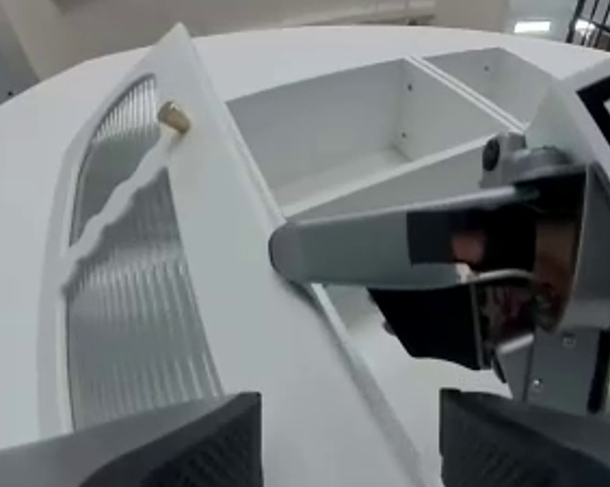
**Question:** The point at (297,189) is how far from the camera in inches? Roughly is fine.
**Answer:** 29 inches

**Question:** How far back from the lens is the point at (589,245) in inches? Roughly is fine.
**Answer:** 3 inches

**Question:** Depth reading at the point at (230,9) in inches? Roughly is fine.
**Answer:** 135 inches

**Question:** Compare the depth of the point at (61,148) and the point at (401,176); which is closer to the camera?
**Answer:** the point at (401,176)

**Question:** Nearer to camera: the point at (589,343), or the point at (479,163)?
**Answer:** the point at (589,343)

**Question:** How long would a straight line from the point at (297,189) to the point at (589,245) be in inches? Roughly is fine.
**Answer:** 27 inches

